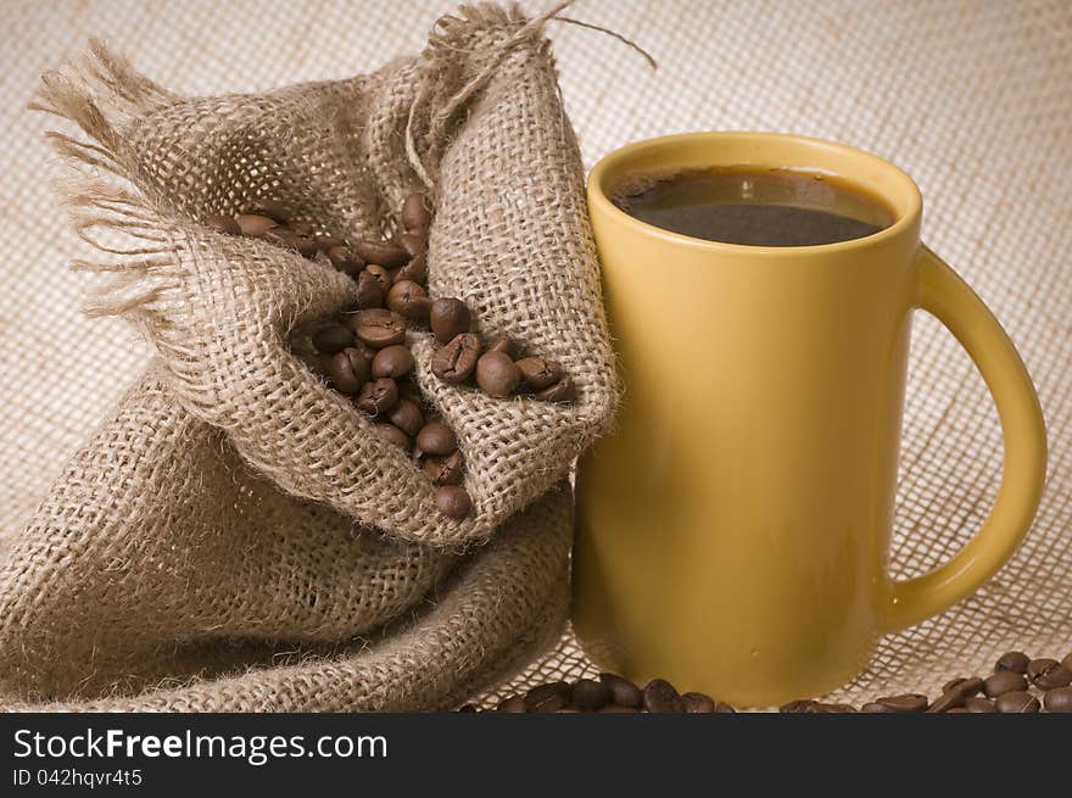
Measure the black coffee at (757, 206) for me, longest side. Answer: 6.9cm
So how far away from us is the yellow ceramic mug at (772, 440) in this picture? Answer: 54.9cm
